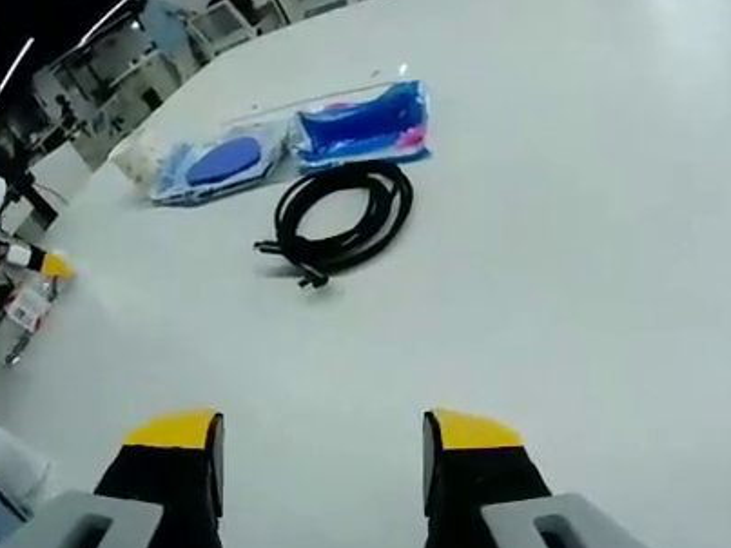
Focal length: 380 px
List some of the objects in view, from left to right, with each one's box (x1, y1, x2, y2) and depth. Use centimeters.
1. blue plastic packet: [149, 120, 288, 205]; 42.1 cm
2. white office chair: [190, 0, 256, 56]; 271.0 cm
3. coiled black cable: [254, 161, 414, 289]; 25.5 cm
4. blue plastic packet: [294, 80, 430, 172]; 33.2 cm

